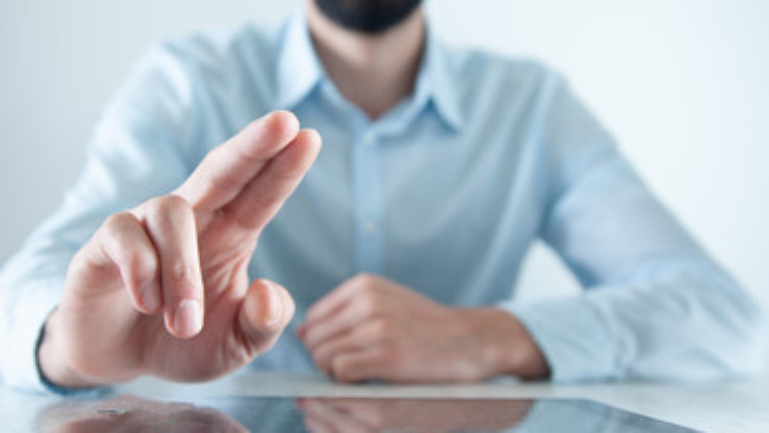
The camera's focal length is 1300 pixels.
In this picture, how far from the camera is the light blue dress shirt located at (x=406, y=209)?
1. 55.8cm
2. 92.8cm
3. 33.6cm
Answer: 2. 92.8cm
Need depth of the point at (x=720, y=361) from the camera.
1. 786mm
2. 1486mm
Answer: 1. 786mm
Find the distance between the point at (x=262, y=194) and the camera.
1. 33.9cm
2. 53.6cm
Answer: 2. 53.6cm
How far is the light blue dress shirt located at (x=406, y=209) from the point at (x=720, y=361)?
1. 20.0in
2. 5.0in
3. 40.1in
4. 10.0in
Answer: 4. 10.0in
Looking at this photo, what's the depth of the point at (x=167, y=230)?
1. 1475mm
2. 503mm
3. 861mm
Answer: 2. 503mm
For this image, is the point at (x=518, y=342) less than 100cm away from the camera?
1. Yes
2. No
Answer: 1. Yes
